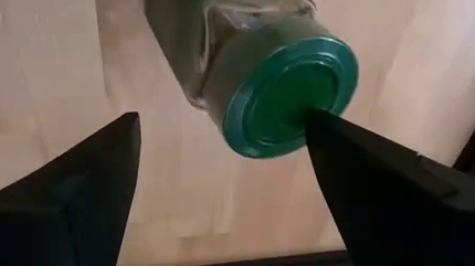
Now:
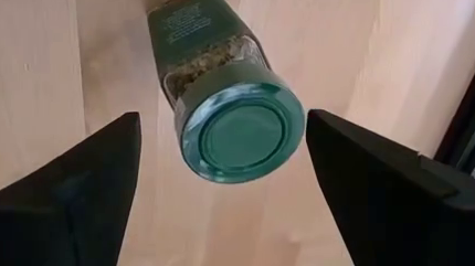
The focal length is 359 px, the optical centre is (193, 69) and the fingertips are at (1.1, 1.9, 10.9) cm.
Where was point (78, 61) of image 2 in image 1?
[95, 11]
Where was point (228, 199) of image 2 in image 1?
[257, 168]
